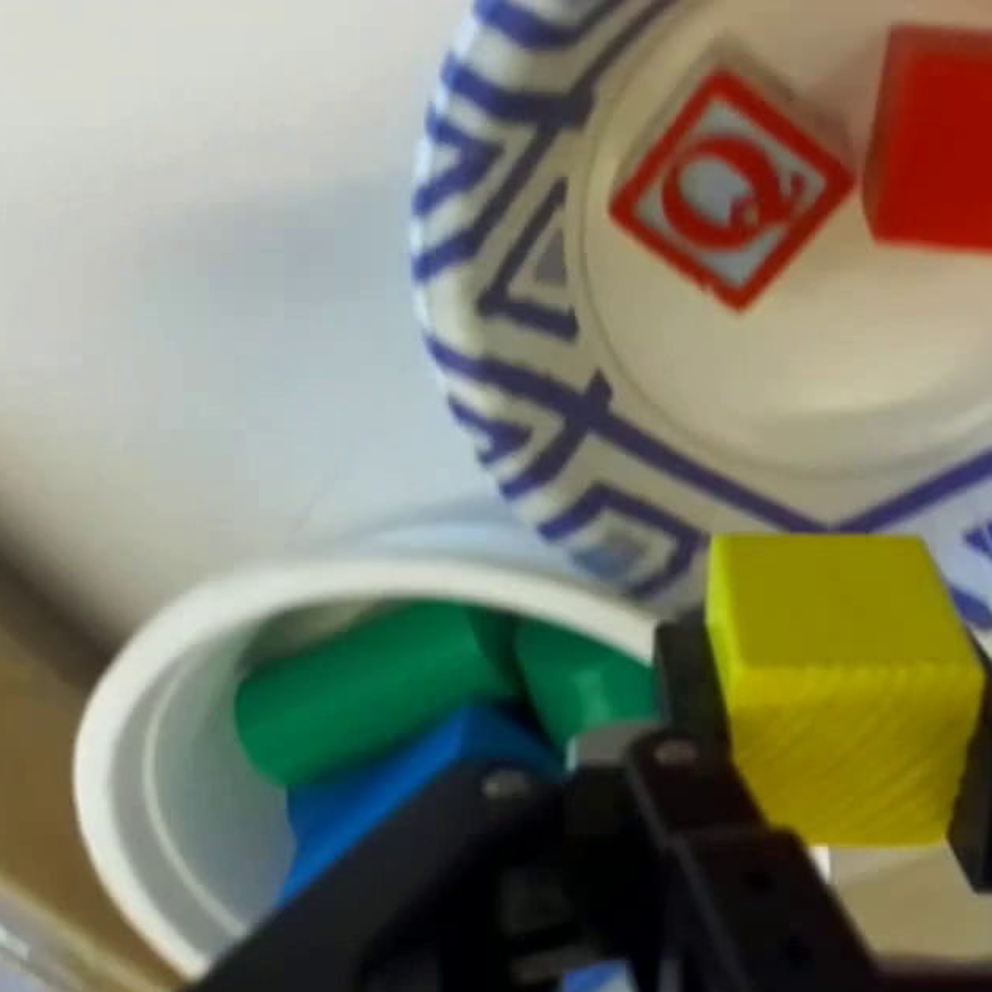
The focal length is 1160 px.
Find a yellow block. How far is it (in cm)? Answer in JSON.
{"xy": [850, 749], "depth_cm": 14.6}
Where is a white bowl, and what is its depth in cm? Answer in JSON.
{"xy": [188, 804], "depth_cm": 23.9}
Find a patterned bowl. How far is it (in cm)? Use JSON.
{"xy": [858, 379], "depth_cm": 23.1}
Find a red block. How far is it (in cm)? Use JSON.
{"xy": [981, 142], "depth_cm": 18.7}
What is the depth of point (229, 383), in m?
0.245
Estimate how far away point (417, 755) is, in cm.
23.5
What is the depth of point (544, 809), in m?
0.117
